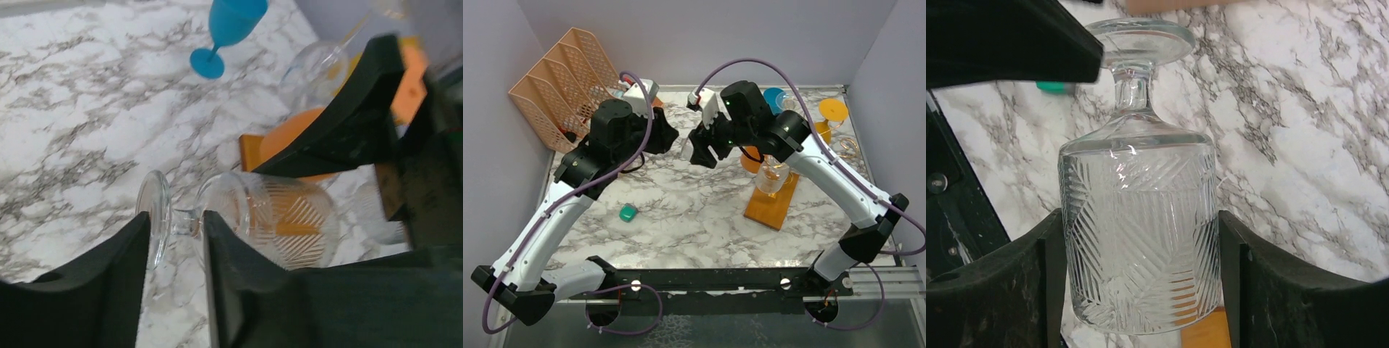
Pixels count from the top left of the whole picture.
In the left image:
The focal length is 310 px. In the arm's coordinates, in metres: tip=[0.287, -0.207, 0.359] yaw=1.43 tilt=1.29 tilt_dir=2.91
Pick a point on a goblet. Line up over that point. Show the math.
Goblet: at (230, 29)
Where the gripper would land: (165, 227)
Offset right in the picture ~ 0.137 m
Offset up in the picture ~ 0.372 m
Picture right, in the arm's axes = (cos(yaw), sin(yaw)) = (cos(1.43), sin(1.43)) = (0.140, 0.990)
Picture up, in the arm's axes = (-sin(yaw), cos(yaw)) = (-0.990, 0.140)
Move = offset right * picture right + offset up * picture up = 0.137 * (0.140, 0.990) + 0.372 * (-0.990, 0.140) = (-0.349, 0.188) m
Goal = tip + move = (0.287, -0.207) + (-0.349, 0.188) = (-0.062, -0.019) m
Distance to move = sqrt((-0.349)**2 + 0.188**2) = 0.396 m
Lined up before moving (within 0.02 m)? 0.396 >= 0.02, so no
